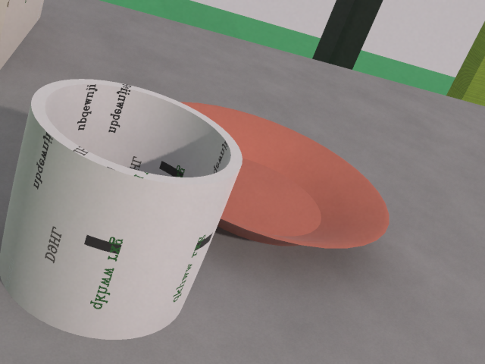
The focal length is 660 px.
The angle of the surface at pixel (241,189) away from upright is 90 degrees.
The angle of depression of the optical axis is 25 degrees.
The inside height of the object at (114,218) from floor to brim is 6 centimetres.
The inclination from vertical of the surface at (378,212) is 60 degrees.
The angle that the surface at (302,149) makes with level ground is 31 degrees.
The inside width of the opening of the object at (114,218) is 7 centimetres.
